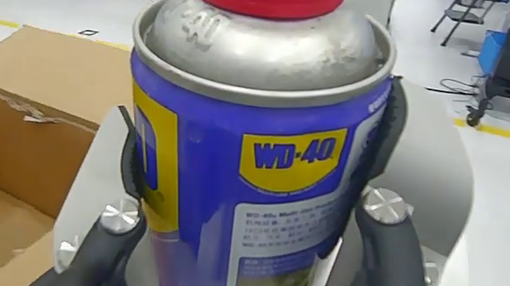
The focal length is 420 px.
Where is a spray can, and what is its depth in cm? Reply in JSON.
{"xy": [260, 83], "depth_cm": 8.2}
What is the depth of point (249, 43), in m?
0.084
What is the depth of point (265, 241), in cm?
9.7
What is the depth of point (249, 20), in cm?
8.5
